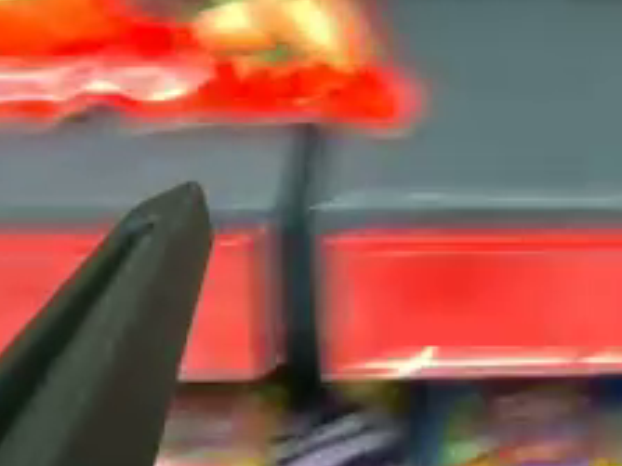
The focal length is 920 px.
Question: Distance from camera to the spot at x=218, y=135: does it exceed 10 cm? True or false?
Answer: True.

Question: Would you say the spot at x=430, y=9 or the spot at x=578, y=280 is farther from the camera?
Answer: spot at x=430, y=9

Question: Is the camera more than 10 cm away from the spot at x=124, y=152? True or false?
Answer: True.

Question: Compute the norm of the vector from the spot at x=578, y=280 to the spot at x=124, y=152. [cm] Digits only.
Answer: 12.8

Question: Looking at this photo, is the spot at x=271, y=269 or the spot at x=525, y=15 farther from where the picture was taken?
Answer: spot at x=525, y=15

